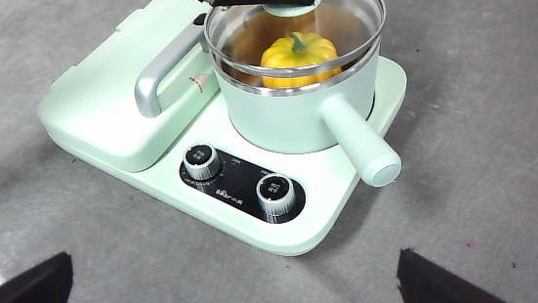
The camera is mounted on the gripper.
Input: Align with the small steamer near (289, 122): left or right?
Output: right
Input: if the hand moves 20 centimetres straight ahead, does it still fall short of the grey cloth near (461, 211)
Write 1 for yes and 0 for no.
Output: 1
Input: how much do we translate the arm in the plane at right angles to the fingers to target the lid near (345, 0)
Report lengths in cm. Roughly is fine.
Output: right: 10 centimetres and up: 6 centimetres
